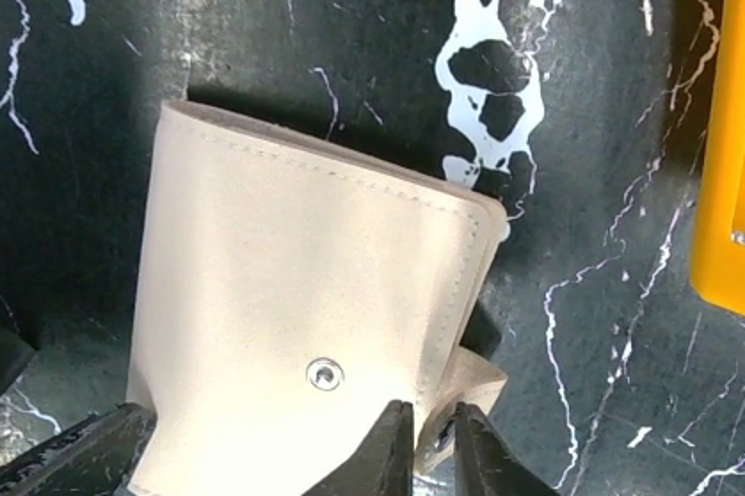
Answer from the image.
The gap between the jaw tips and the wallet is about 4.3 centimeters.
